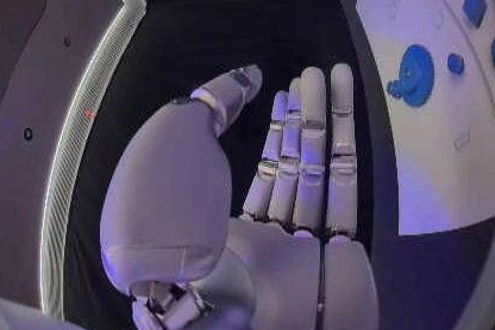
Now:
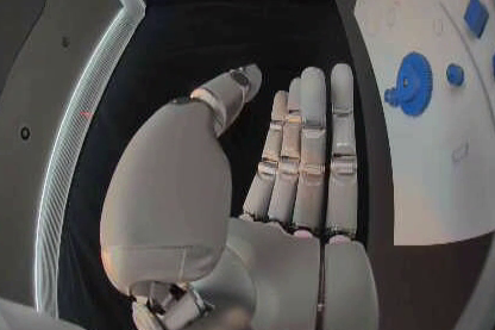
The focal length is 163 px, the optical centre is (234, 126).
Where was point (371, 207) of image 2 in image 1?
[376, 197]
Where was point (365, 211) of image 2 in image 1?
[370, 201]
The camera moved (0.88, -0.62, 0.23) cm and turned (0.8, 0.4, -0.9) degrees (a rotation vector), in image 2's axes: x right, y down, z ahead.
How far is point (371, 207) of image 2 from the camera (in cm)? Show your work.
Match in image 1: (376, 197)
Lens distortion: too large to triangulate
Estimated depth ≈ 22.4 cm
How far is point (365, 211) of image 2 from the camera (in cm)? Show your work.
Match in image 1: (370, 201)
Lens distortion: too large to triangulate
Estimated depth ≈ 23.6 cm
